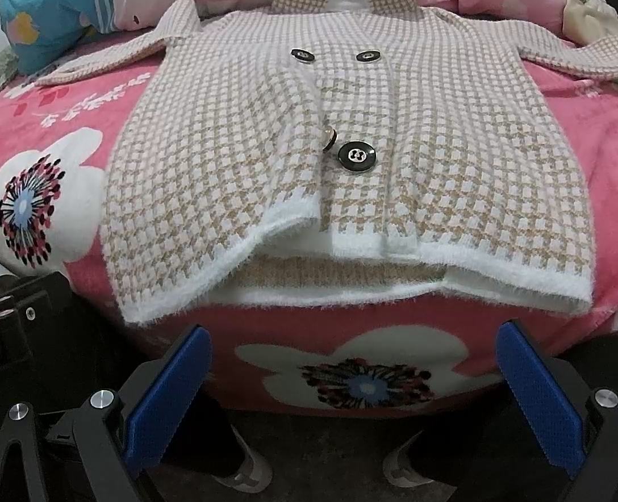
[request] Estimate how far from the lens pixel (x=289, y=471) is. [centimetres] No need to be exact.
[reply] 58 centimetres.
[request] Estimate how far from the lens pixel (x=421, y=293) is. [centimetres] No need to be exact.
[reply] 21 centimetres.
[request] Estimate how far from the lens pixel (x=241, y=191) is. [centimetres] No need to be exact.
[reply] 24 centimetres.
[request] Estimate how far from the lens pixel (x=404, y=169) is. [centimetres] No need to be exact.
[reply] 23 centimetres.
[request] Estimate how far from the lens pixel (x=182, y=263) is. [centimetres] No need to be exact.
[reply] 24 centimetres.
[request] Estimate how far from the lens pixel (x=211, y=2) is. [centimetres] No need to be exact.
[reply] 56 centimetres.
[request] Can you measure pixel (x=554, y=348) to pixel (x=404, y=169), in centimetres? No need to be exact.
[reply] 19 centimetres.
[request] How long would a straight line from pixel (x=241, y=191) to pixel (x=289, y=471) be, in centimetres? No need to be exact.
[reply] 57 centimetres.
